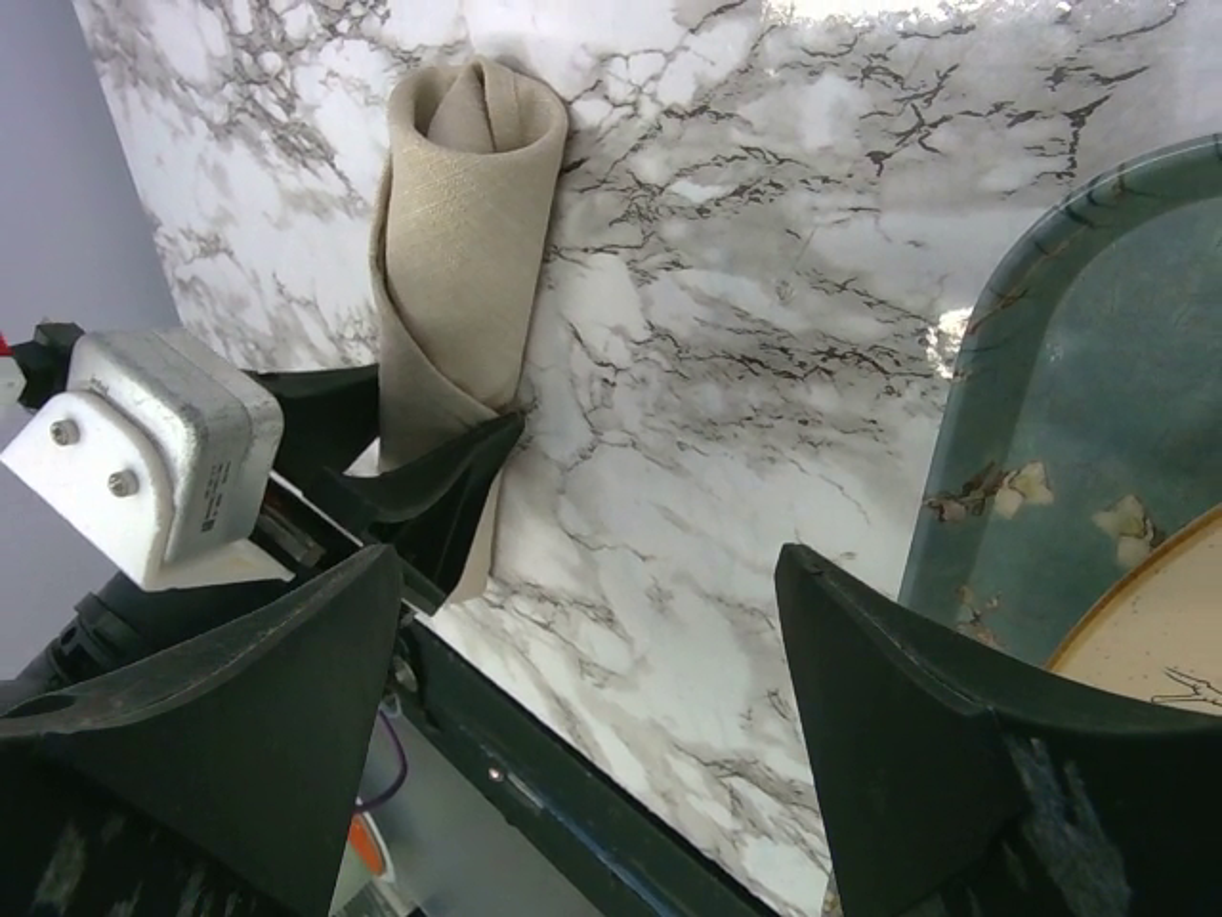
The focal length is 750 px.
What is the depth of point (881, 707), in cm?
9.2
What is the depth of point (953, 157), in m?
0.161
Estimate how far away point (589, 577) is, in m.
0.333
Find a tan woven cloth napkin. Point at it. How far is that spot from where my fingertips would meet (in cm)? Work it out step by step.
Where the fingertips would meet: pixel (585, 562), depth ≈ 14.9 cm
Tan woven cloth napkin: pixel (478, 128), depth ≈ 23.0 cm
Ahead = object depth − fingertip depth = 23.0 − 14.9 = 8.1 cm
Right of the fingertips ≈ -3.6 cm
Down from the fingertips ≈ -12.2 cm
Straight-line distance = √(ahead² + right² + down²) = √(8.1² + (-3.6)² + (-12.2)²) = 15.1 cm
